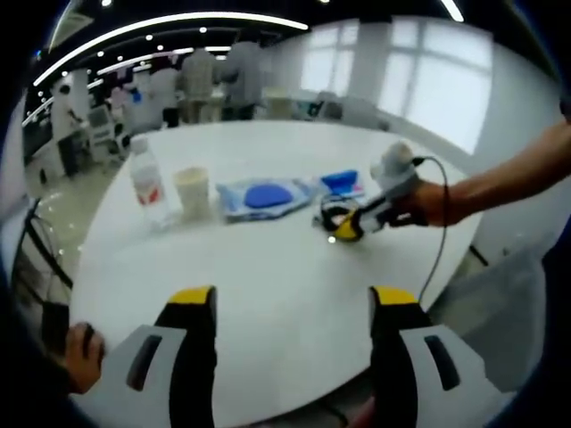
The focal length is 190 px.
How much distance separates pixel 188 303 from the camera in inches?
3.06

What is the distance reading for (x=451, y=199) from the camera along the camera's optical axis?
0.675 ft

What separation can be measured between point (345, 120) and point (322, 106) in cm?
90.9

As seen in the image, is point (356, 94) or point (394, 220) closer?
point (394, 220)

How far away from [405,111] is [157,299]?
2.909 metres

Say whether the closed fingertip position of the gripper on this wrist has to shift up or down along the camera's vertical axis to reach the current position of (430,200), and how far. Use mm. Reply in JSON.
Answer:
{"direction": "up", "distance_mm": 66}

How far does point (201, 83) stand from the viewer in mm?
1849

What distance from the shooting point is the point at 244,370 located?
0.155 meters

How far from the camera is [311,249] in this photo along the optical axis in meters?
0.326

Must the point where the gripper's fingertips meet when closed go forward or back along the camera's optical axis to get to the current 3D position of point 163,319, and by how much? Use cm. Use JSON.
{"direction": "back", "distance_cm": 6.4}

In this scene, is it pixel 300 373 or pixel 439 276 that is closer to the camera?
pixel 300 373

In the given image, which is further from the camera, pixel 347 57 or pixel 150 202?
pixel 347 57

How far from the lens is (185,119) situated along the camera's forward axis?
2171mm

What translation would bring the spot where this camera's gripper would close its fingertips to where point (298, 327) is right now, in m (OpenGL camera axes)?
(0.011, -0.100, -0.087)

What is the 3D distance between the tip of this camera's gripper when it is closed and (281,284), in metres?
0.150

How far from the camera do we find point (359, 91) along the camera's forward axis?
260.8 centimetres

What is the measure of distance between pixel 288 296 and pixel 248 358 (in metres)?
0.106

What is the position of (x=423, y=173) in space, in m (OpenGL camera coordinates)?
(0.700, 0.199, -0.818)

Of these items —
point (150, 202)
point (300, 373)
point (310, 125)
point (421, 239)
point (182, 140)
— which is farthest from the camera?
point (310, 125)

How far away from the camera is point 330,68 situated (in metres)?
3.030

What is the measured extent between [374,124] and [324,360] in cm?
189.8

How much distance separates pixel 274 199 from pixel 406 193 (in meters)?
0.265

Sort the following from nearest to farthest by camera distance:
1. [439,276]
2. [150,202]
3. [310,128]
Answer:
[150,202] → [439,276] → [310,128]

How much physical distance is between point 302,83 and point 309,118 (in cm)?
225.3

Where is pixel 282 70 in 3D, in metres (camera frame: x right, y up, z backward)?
(-0.259, 3.908, -4.246)

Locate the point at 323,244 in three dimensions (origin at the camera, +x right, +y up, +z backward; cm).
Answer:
(5.8, -6.2, -33.9)

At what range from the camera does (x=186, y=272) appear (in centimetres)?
24.6
